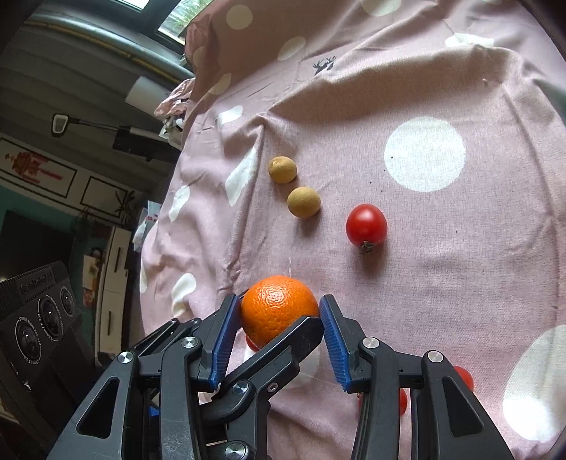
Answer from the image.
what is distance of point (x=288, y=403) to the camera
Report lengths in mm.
112 mm
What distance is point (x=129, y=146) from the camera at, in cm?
99.1 cm
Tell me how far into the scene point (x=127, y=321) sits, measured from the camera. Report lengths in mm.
1540 mm
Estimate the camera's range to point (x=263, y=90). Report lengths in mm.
319 mm
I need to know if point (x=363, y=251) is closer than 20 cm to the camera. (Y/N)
Y
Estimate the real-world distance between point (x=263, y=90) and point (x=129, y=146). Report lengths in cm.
109.8 cm
